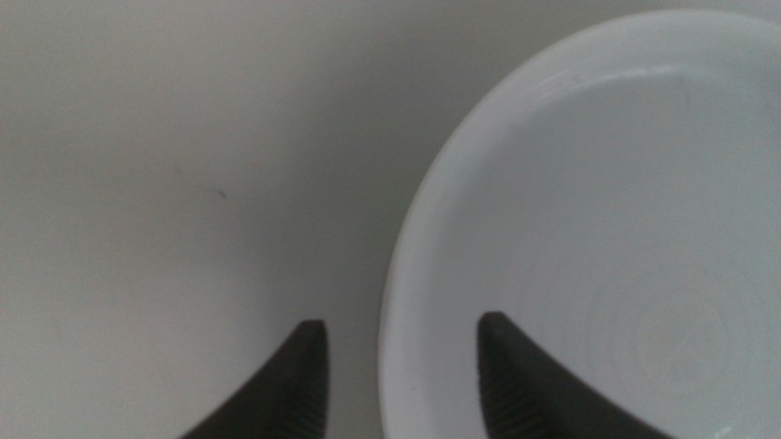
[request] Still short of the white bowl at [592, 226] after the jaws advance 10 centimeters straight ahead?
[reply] Nope.
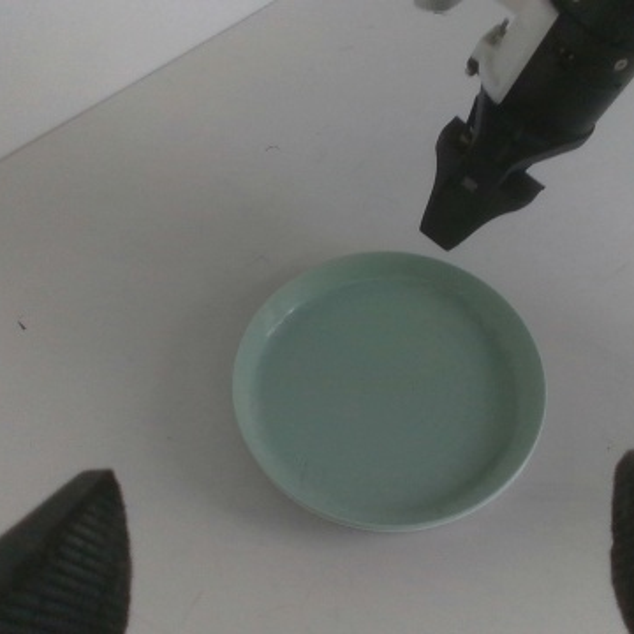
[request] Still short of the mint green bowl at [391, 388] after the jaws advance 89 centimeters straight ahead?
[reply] Nope.
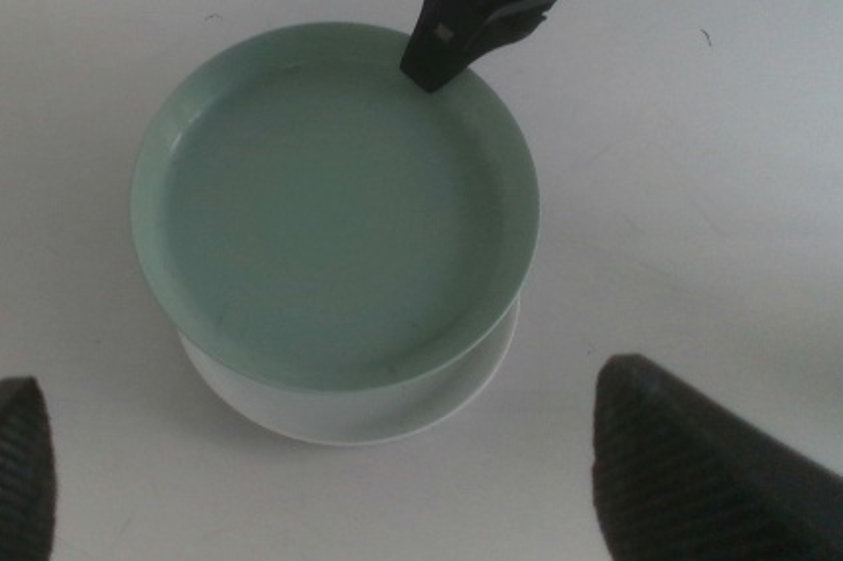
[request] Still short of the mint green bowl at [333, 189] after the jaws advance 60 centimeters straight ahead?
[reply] Nope.
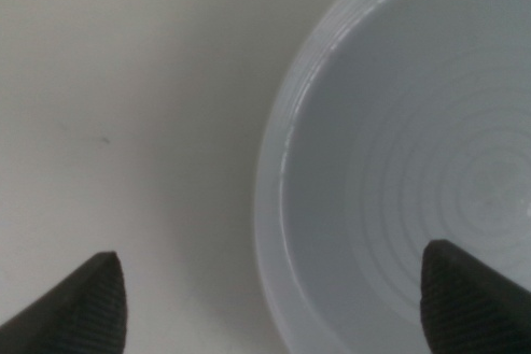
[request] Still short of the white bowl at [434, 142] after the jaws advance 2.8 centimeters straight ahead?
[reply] Yep.
